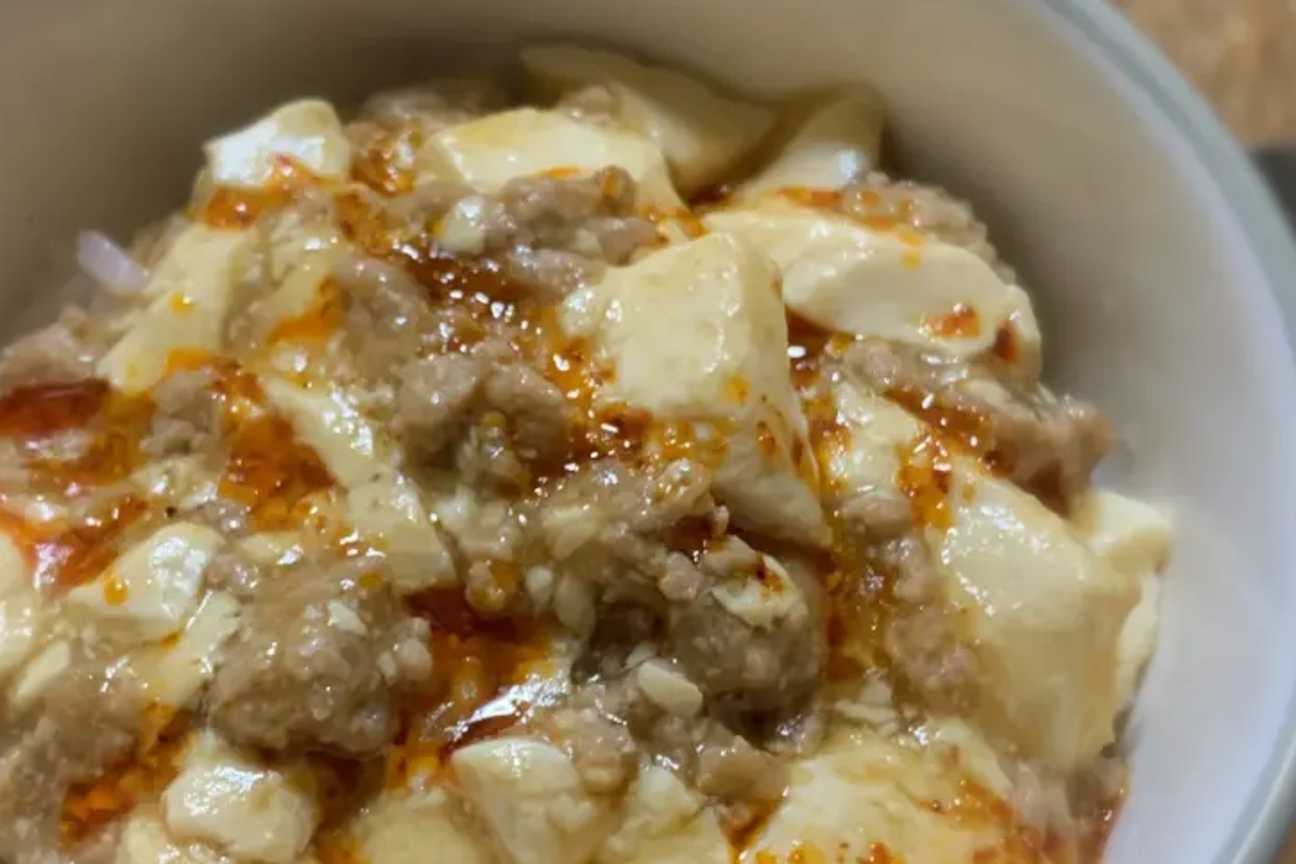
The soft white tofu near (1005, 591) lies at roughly 25.3cm from the camera.
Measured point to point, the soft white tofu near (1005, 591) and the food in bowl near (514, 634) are 3.9cm apart.
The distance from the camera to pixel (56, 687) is 25.1cm.
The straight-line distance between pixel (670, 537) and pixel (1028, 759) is 3.5cm.
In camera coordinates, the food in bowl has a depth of 25.2cm.
